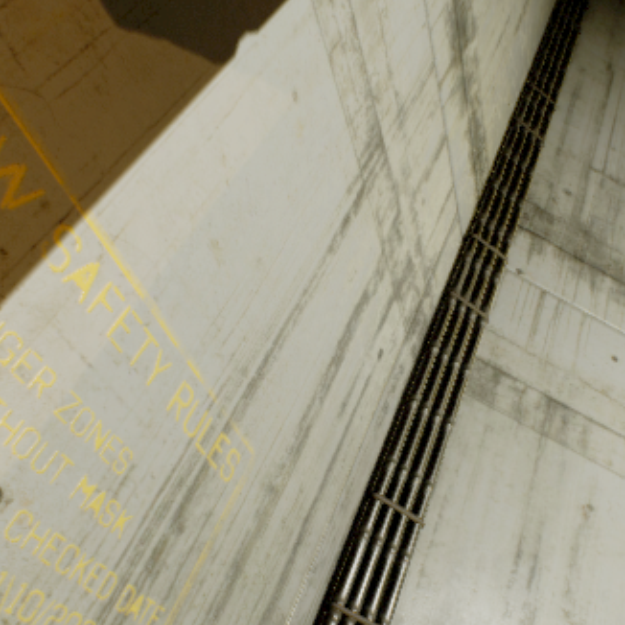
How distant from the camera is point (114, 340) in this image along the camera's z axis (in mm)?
1567

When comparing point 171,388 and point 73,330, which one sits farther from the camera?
point 171,388

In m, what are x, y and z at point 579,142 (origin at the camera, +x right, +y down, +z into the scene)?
(2.33, -1.45, 5.25)

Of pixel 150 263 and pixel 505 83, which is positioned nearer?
pixel 150 263

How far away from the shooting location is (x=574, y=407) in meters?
3.73

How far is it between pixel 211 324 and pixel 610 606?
2743 mm

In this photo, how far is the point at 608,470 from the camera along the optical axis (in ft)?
11.6

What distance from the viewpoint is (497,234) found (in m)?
4.26

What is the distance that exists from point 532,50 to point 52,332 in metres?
5.45

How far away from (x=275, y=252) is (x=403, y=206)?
4.02 feet

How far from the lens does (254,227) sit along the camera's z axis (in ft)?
6.72

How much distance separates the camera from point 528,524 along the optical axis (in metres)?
3.23

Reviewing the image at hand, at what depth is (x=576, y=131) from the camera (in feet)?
17.5

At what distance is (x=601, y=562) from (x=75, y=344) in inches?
121

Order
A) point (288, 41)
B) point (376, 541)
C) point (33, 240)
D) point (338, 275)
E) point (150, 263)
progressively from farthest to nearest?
point (376, 541)
point (338, 275)
point (288, 41)
point (150, 263)
point (33, 240)

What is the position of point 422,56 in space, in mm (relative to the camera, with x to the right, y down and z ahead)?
(580, -1303, 3230)

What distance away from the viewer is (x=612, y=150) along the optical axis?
533 cm

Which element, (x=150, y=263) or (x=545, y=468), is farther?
(x=545, y=468)

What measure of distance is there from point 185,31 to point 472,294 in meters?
2.69

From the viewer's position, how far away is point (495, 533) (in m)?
3.15

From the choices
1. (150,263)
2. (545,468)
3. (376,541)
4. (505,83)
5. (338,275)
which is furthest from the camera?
(505,83)

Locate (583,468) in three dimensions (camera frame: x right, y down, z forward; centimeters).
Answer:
(164, 95, 351)

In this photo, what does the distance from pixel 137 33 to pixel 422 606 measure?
264cm
